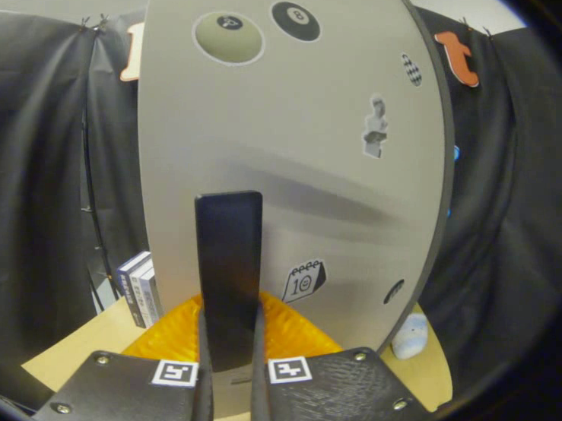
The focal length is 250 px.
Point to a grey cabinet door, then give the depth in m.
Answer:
(304, 144), 0.134 m

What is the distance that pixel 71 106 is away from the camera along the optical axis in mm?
547

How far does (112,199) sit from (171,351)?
0.840m

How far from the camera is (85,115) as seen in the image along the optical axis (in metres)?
0.607

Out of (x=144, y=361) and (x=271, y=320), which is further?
(x=271, y=320)

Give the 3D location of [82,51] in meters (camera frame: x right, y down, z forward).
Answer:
(-0.684, -0.679, 0.498)

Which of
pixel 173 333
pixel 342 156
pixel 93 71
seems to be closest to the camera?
pixel 173 333

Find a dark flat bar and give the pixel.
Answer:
[228, 272]

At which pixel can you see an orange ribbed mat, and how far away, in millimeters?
(296, 333), 97 millimeters

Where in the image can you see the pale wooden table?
(83, 352)

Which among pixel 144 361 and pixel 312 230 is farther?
pixel 312 230

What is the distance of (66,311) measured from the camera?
0.603m

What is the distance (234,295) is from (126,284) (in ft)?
1.934

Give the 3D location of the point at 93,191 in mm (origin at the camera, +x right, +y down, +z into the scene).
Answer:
(-654, -70, 694)

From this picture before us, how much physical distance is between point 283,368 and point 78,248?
0.949m

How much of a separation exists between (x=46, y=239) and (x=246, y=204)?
0.874 m

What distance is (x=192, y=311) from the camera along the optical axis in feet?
0.355

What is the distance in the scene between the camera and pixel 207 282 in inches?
4.20

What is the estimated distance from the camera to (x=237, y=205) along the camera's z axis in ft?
0.338

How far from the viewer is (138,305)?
0.556 metres

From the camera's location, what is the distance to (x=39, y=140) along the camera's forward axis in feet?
1.529
